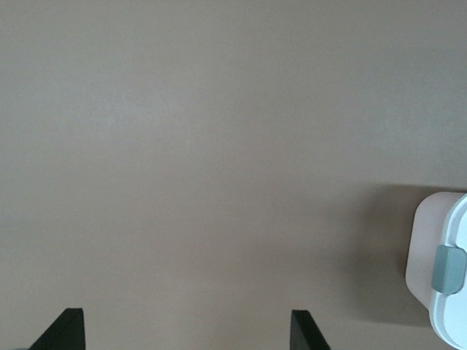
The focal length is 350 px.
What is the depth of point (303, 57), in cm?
59.5
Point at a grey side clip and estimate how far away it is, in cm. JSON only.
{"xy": [448, 270], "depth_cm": 46.7}
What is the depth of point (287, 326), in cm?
66.0
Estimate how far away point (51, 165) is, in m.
0.647
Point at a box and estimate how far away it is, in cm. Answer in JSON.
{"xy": [461, 283], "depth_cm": 46.9}
